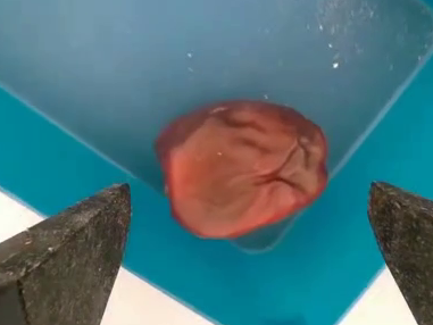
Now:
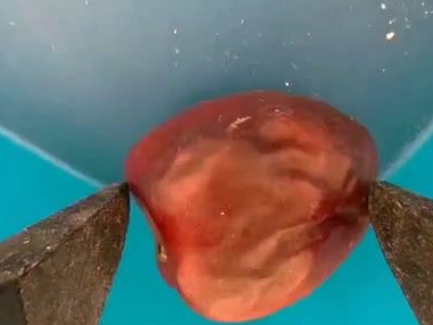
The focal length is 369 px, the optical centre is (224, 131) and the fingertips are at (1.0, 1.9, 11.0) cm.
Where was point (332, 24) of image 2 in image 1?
[297, 56]
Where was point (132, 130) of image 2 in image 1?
[156, 127]
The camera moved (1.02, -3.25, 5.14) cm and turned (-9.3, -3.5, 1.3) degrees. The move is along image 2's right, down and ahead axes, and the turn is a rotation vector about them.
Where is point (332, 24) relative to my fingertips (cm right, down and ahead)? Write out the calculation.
Same point in image 1: (297, 56)
Lens distortion: small
Without the rotation = (297, 56) rotated by (9.3, 3.5, -1.3) degrees = (322, -13)
Shift in y = -13 - 24 = -37 px
Pixels from centre = -13 - 131 = -144 px
Depth = (focal length * move down - pixels from centre * move ahead) / shift = (369 * (-3.25) - (-144) * 5.14) / (-37) = (-1199.25 - (-740.16)) / (-37) = -459.09 / (-37) = 12.4 cm
Right of the camera = (x - centre x) * depth / focal length = (332 - 224) * 12.4 / 369 = 3.6 cm
Down from the camera = (y - centre y) * depth / focal length = (24 - 131) * 12.4 / 369 = -3.6 cm
From the fingertips = (right, down, depth) - fingertips = (3.6, -3.6, 12.4) - (1.0, 1.9, 11.0) = (2.6, -5.5, 1.4) cm
Between the fingers? no
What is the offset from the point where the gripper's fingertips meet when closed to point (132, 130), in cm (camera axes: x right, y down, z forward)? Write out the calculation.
Same point in image 1: (156, 127)
Lens distortion: small
Without the rotation = (156, 127) rotated by (9.3, 3.5, -1.3) degrees = (178, 68)
Shift in y = 68 - 130 = -62 px
Pixels from centre = 68 - 131 = -63 px
Depth = (focal length * move down - pixels from centre * move ahead) / shift = (369 * (-3.25) - (-63) * 5.14) / (-62) = (-1199.25 - (-323.82)) / (-62) = -875.43 / (-62) = 14.1 cm
Right of the camera = (x - centre x) * depth / focal length = (132 - 224) * 14.1 / 369 = -3.5 cm
Down from the camera = (y - centre y) * depth / focal length = (130 - 131) * 14.1 / 369 = 0.0 cm
From the fingertips = (right, down, depth) - fingertips = (-3.5, 0.0, 14.1) - (1.0, 1.9, 11.0) = (-4.5, -1.9, 3.1) cm
Between the fingers? no
